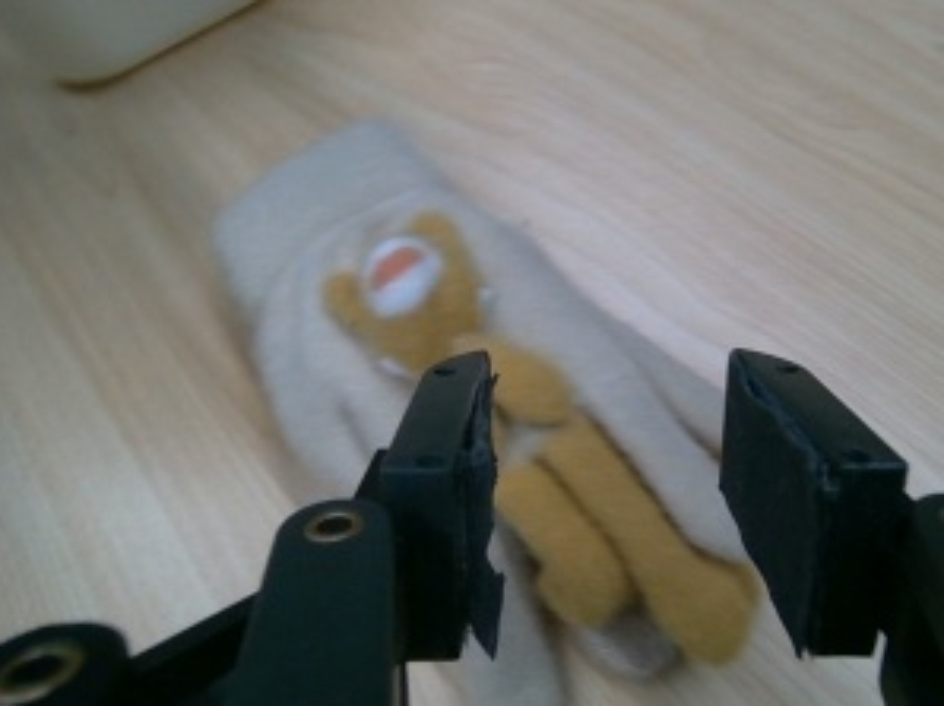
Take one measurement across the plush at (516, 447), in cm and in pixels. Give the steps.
Physical size ~ 18.8 cm
Opposite edges: (301, 154), (670, 657)
Size in pixels = sqrt((670 - 301)**2 + (657 - 154)**2) = 624 px
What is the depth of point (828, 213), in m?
0.24
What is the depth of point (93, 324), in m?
0.25
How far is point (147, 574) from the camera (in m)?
0.20
